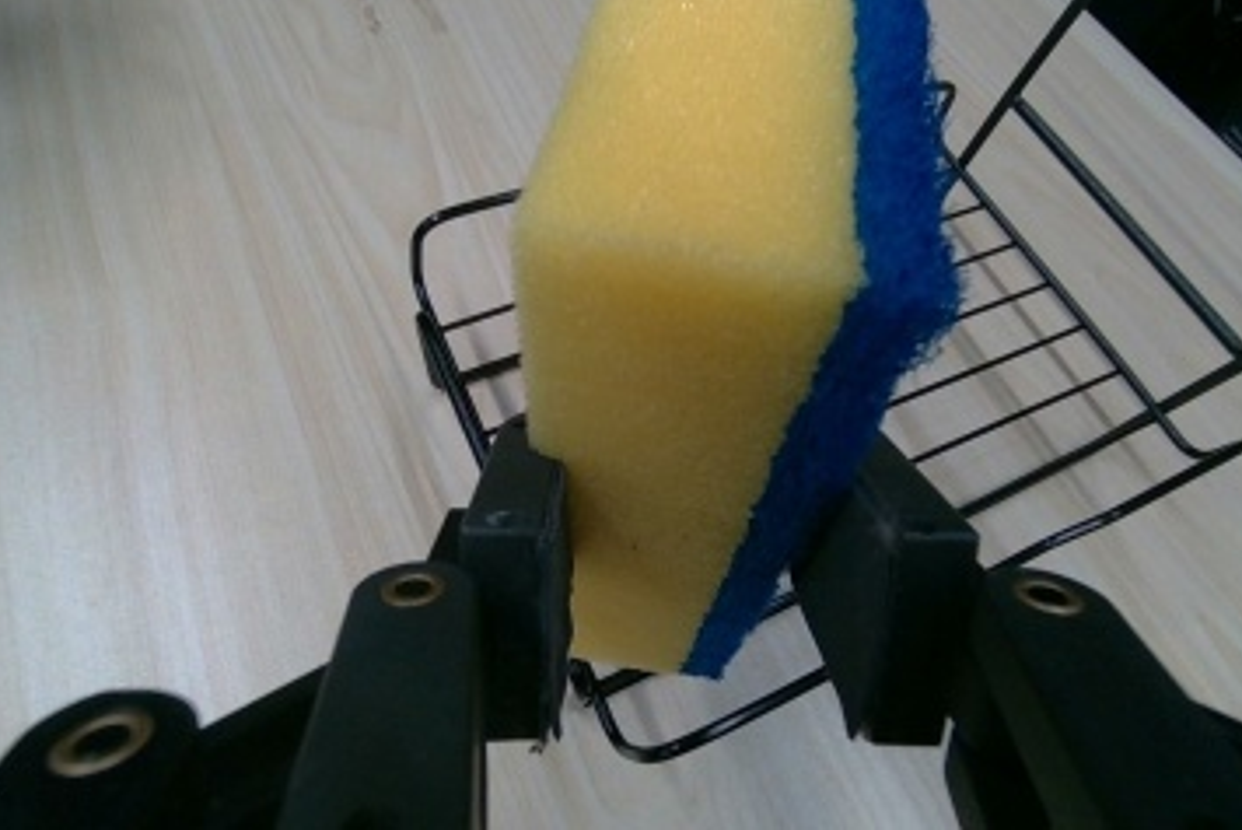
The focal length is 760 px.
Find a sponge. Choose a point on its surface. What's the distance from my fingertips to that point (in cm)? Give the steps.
Where the fingertips would meet: pixel (667, 453), depth ≈ 11.2 cm
Sponge: pixel (739, 285), depth ≈ 5.9 cm
Ahead = object depth − fingertip depth = 5.9 − 11.2 = -5.3 cm
Right of the fingertips ≈ 0.1 cm
Down from the fingertips ≈ -1.6 cm
Distance = √(ahead² + right² + down²) = √((-5.3)² + 0.1² + (-1.6)²) = 5.5 cm
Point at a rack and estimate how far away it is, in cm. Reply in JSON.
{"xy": [1019, 288], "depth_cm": 29.8}
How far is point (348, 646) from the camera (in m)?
0.06
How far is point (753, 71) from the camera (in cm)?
6.7
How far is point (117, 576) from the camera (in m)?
0.21
